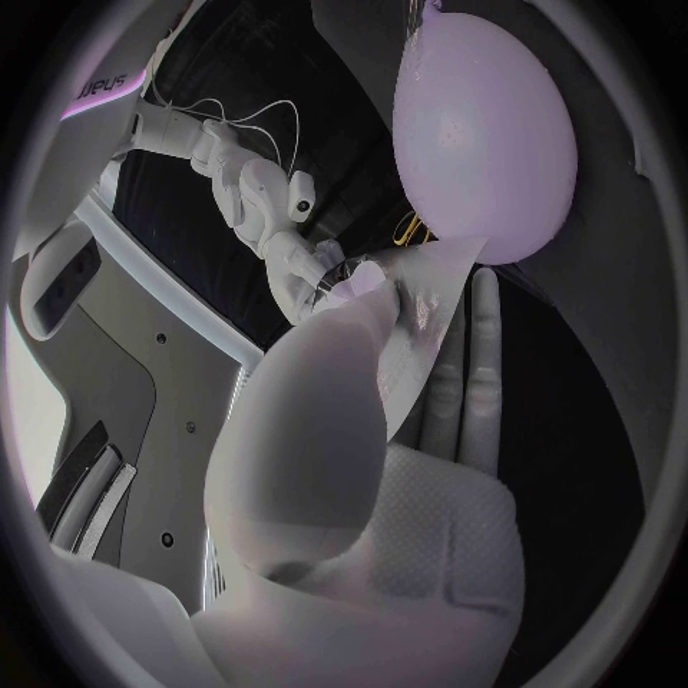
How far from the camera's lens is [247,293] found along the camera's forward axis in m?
1.404

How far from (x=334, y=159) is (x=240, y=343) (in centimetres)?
143.0

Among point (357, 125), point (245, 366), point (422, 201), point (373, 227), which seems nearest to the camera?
point (422, 201)

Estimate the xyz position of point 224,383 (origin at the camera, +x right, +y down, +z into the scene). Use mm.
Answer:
(-986, 256, 1396)

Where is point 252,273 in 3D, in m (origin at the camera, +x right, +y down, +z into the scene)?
(-0.674, -0.417, 1.292)

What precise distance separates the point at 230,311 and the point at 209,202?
0.787 m

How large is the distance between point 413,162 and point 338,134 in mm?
1039

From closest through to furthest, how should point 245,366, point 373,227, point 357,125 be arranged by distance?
1. point 357,125
2. point 373,227
3. point 245,366

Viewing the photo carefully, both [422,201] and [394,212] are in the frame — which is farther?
[394,212]

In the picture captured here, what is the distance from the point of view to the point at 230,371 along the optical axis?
1.476m

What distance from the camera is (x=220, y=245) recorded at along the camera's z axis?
3.739 feet

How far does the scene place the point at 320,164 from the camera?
35.28 inches

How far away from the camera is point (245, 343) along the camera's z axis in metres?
1.685

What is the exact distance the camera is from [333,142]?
82.1cm

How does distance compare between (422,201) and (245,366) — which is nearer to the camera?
(422,201)

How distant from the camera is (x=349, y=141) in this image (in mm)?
816

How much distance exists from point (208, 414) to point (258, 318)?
2.475 ft

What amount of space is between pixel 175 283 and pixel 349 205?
1494 millimetres

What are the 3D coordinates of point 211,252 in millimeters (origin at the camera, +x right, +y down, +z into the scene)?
(-981, -536, 1169)

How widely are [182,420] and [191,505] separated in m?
0.469

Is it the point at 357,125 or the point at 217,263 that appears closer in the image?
the point at 357,125

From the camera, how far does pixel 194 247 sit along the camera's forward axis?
112.3 centimetres

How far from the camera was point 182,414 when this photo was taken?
1047 millimetres
